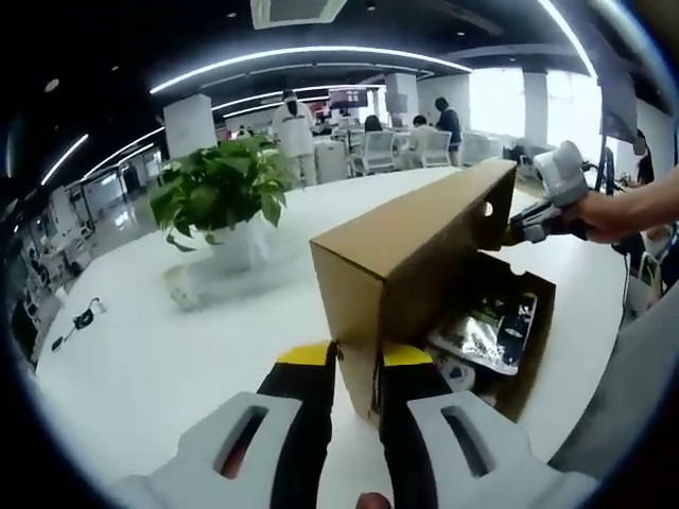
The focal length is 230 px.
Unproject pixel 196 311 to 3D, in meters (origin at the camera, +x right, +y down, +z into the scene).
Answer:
(-0.321, 0.137, 0.380)

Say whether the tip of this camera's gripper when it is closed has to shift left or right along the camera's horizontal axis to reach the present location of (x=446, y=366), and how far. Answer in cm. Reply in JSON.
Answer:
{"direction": "right", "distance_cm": 10.8}

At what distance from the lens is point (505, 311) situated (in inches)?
9.60

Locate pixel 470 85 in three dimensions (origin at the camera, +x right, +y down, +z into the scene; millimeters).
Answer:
(3078, -4080, 3988)

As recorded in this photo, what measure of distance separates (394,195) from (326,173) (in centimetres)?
251.4

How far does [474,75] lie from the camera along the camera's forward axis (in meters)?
3.752

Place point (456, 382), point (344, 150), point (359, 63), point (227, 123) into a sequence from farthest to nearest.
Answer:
1. point (227, 123)
2. point (359, 63)
3. point (344, 150)
4. point (456, 382)

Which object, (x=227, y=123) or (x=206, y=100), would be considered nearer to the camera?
(x=206, y=100)

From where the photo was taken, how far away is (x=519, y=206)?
2.245 ft

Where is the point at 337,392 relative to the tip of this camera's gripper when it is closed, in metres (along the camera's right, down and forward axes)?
(-0.012, 0.138, 0.121)

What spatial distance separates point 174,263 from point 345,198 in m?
0.655

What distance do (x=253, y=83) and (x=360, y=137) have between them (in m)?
3.627

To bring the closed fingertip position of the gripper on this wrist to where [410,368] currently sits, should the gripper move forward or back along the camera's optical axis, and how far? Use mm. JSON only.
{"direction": "back", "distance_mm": 46}

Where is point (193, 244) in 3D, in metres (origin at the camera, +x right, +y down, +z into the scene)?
(-0.541, -0.006, 0.649)

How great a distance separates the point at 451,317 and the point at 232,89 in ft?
20.815

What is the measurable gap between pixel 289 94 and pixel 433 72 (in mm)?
5067

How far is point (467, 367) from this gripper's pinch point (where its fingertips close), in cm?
16.9

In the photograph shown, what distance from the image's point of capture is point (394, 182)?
0.975m

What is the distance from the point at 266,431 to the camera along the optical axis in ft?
0.141

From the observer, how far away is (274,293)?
423 mm

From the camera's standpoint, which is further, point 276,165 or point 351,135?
point 351,135

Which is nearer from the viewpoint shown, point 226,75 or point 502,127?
point 226,75

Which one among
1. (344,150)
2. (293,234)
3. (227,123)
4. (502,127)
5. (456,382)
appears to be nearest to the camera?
(456,382)

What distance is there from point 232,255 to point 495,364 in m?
0.521

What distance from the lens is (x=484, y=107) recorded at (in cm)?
394.2

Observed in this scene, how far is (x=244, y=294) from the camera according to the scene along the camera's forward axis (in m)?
0.423

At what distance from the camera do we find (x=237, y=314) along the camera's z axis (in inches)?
14.78
